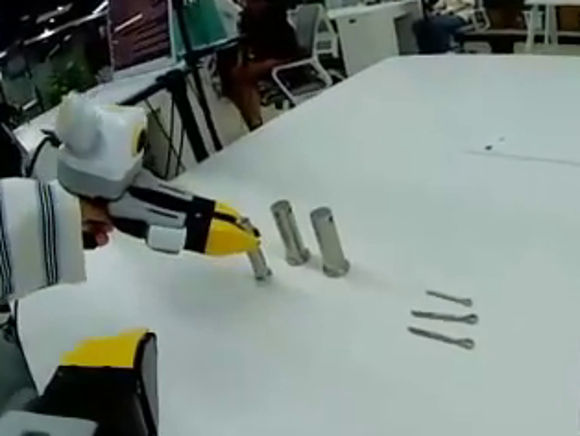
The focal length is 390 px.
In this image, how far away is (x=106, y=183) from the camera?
0.281 metres

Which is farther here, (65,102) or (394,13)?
(394,13)

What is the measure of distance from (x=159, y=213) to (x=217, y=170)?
36.0cm

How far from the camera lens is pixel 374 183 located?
0.486 meters

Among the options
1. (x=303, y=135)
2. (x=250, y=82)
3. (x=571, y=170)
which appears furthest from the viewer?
(x=250, y=82)

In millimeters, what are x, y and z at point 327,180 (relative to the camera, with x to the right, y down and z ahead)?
(51, -51, 527)

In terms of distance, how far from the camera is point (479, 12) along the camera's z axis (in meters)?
3.494

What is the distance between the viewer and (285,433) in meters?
0.239

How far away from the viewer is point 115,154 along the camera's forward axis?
28.1 centimetres

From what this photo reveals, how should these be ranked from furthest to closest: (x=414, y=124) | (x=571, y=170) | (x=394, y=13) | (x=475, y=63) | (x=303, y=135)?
(x=394, y=13) → (x=475, y=63) → (x=303, y=135) → (x=414, y=124) → (x=571, y=170)

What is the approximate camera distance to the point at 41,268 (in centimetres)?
26.0

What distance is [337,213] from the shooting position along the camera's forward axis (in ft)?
1.482

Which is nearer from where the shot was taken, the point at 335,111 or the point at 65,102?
the point at 65,102

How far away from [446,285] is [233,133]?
2.416 metres

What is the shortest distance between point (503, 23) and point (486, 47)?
3.311 ft

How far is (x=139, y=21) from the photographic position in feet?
2.323

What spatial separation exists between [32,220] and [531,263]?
1.323ft

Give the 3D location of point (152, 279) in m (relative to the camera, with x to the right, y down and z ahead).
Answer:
(-0.161, 0.074, 0.434)

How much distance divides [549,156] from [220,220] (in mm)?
405

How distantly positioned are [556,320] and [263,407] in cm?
22.5

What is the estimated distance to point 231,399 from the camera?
27.3 centimetres

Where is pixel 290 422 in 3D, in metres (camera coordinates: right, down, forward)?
(-0.004, 0.141, 0.246)

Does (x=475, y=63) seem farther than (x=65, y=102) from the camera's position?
Yes
